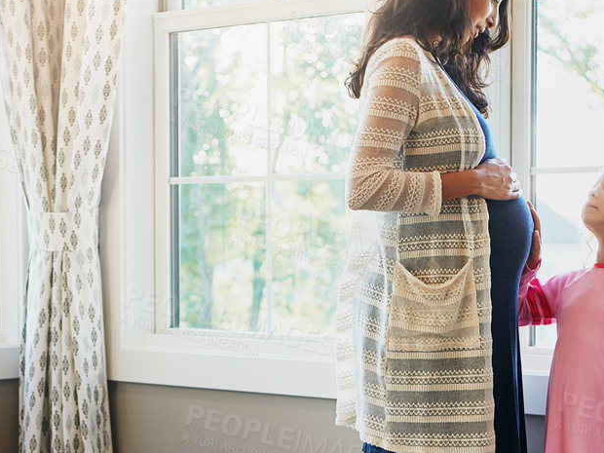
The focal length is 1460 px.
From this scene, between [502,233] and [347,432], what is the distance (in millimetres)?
921

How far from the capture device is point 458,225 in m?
3.32

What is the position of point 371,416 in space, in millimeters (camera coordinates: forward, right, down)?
(3364, 161, 440)

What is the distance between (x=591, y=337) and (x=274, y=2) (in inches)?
60.8

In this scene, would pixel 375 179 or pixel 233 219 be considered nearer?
pixel 375 179

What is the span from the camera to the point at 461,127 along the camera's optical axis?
335 centimetres

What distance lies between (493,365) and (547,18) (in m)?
0.96

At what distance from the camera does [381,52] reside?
11.1 ft

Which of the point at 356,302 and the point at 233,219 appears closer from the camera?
the point at 356,302

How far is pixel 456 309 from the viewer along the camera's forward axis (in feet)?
10.8

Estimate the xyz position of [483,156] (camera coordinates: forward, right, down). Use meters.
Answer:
(3.41, 0.42, -0.16)

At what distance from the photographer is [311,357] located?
13.7 feet

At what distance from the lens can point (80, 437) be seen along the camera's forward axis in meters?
4.50

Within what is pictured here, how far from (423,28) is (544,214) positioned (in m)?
0.65

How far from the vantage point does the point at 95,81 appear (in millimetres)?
4496

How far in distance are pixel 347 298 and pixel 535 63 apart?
31.8 inches

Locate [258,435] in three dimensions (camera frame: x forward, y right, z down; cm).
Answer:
(424, -13, 61)

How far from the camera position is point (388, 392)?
331 cm

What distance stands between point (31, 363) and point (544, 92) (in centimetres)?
182

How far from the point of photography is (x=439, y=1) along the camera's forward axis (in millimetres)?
3384

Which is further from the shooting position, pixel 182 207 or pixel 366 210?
pixel 182 207
